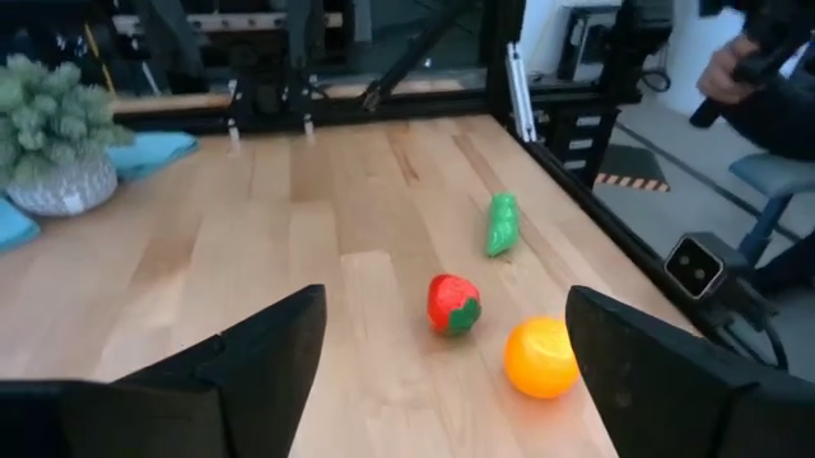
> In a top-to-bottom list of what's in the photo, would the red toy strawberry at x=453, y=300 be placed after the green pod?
yes
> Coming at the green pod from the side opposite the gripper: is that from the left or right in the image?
right
